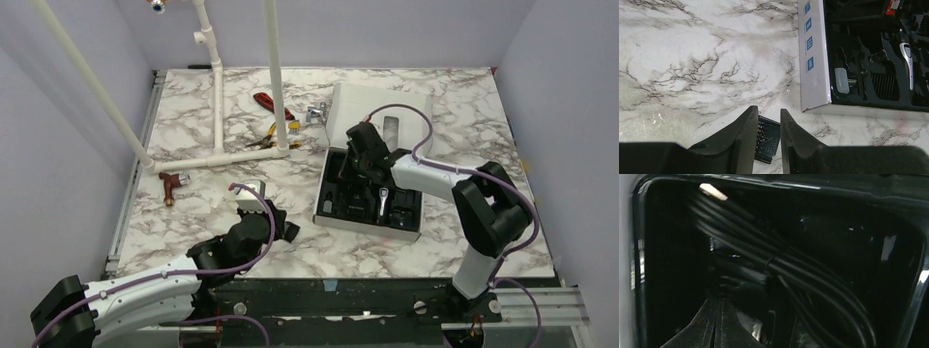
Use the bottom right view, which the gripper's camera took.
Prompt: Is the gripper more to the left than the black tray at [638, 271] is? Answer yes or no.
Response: no

